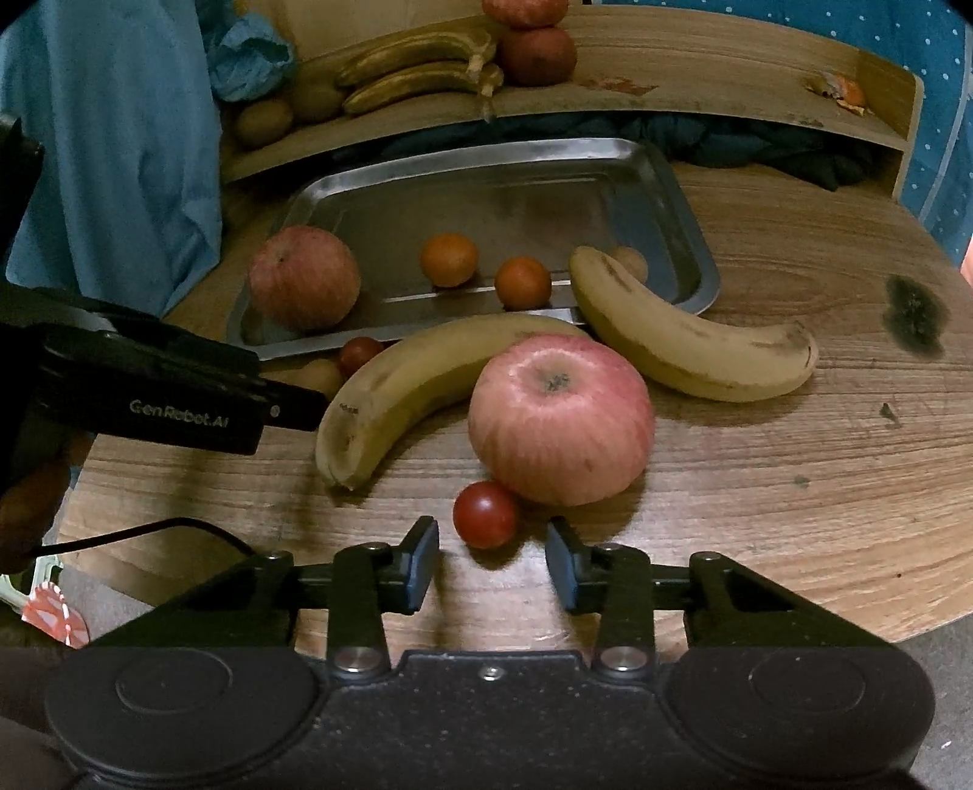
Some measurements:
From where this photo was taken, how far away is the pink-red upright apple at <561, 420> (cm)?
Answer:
About 13.9 centimeters
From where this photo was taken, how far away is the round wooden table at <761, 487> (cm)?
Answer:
About 16.2 centimeters
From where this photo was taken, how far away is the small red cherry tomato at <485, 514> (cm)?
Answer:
About 15.8 centimeters
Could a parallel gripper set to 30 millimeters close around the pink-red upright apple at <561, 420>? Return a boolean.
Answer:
False
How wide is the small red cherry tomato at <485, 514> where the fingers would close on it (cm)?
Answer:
About 2.4 centimeters
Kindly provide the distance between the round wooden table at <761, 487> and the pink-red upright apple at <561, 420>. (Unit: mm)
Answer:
About 96 millimeters
